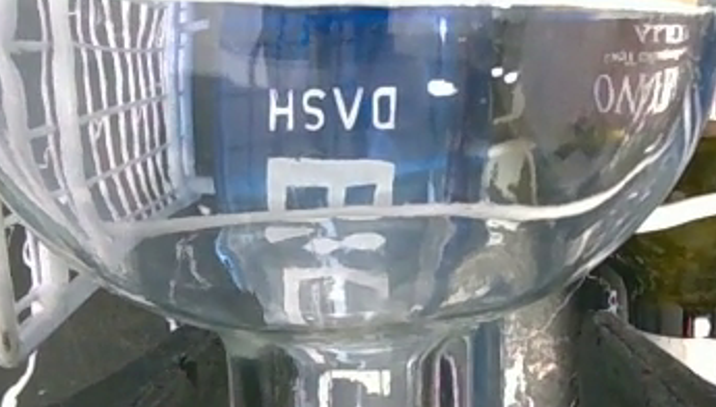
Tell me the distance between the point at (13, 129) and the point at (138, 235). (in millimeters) 17mm
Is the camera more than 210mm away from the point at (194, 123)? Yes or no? no
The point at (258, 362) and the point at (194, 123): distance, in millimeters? 35mm
